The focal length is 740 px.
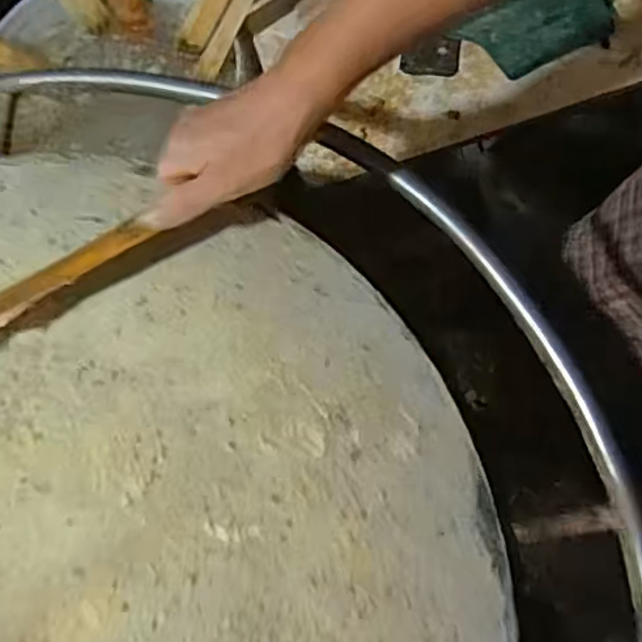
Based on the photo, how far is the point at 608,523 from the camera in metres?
0.474

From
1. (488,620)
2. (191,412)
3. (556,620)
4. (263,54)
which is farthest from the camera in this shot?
(556,620)

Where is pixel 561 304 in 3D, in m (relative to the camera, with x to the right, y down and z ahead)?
(0.471, -0.036, 1.407)

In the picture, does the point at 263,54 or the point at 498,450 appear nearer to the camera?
the point at 263,54

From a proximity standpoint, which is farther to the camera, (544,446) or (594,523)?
(544,446)

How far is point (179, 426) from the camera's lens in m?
0.501

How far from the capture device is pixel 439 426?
482 mm

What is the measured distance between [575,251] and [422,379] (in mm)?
412

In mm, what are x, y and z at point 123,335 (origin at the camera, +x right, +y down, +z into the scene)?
(-132, 7, 520)

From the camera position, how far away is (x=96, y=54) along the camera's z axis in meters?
0.846

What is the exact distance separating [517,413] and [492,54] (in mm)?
739

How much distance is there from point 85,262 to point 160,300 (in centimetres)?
6.0

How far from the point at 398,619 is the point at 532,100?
19.78 inches

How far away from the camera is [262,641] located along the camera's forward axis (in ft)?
1.550

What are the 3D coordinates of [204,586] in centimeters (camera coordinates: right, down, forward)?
(-6.9, 15.9, 48.2)

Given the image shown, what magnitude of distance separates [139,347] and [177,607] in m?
0.164

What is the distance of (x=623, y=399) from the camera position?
52.91 inches

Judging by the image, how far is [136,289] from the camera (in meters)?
0.526

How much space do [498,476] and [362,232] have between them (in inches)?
18.61

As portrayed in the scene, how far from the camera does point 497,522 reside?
47.0 centimetres

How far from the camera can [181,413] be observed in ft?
1.649

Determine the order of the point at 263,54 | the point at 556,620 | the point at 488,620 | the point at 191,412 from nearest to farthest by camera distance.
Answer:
the point at 488,620
the point at 191,412
the point at 263,54
the point at 556,620

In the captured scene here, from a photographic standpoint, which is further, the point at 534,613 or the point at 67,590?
the point at 534,613
